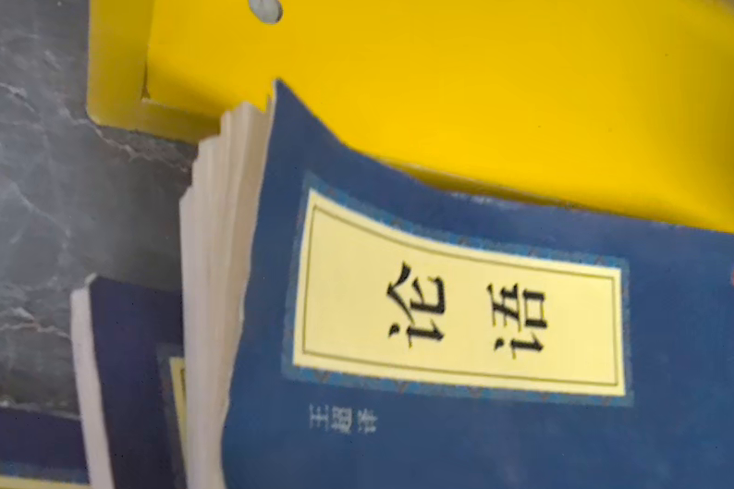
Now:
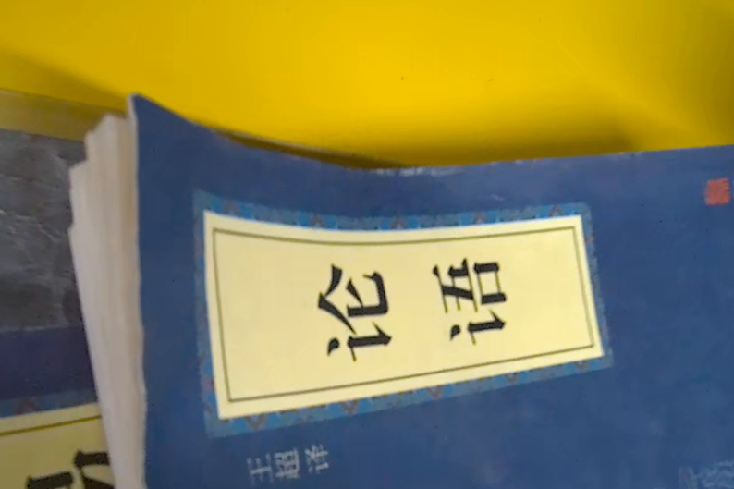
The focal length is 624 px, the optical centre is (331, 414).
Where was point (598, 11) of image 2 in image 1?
[703, 74]
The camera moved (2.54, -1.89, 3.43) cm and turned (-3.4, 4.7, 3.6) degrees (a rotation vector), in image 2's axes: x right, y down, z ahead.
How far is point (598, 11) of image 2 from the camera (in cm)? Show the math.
Match in image 1: (703, 74)
Lens distortion: small, but non-square pixels can throw off triangulation
Depth by eye ≈ 21.3 cm
